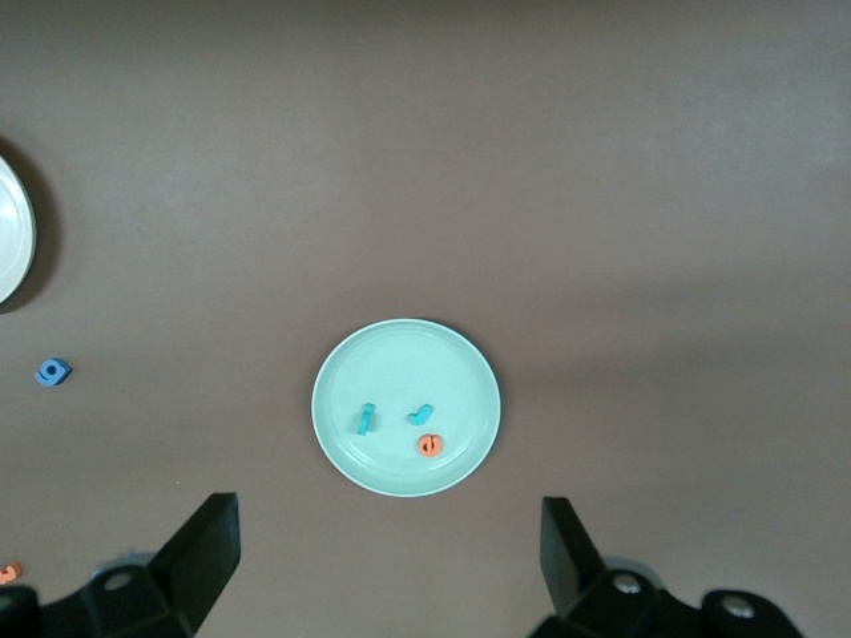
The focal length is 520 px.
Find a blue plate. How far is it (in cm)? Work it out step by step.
Pixel: (400, 366)
Edge pixels: (313, 408), (499, 408)
Apparent size = 499 - 313 = 186 px
Real size: about 19.7 cm
Distance from the camera = focal length * real size / apparent size = 520 * 19.7 / 186 = 55.1 cm
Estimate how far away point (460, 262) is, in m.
0.536
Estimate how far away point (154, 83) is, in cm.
50.5
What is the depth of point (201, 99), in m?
0.508
